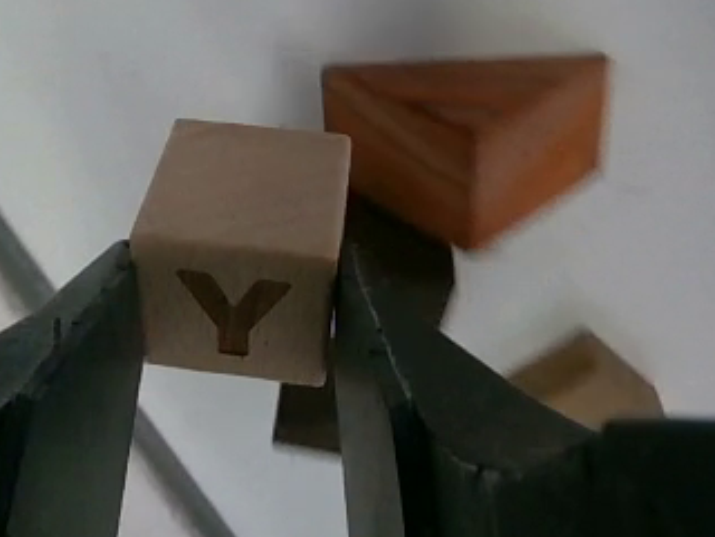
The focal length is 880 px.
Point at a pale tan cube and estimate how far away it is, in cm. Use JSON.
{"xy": [237, 253], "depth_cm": 12.7}
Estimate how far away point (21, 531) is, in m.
0.076
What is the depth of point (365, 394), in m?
0.093
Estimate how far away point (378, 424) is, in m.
0.078
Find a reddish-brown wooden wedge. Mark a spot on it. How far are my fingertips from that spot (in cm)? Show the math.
Where the fingertips would meet: pixel (238, 263), depth ≈ 14.9 cm
Reddish-brown wooden wedge: pixel (465, 142), depth ≈ 17.0 cm
Forward = object depth − fingertip depth = 17.0 − 14.9 = 2.1 cm
Right of the fingertips ≈ 4.3 cm
Down from the fingertips ≈ -2.1 cm
Distance = √(forward² + right² + down²) = √(2.1² + 4.3² + (-2.1)²) = 5.2 cm
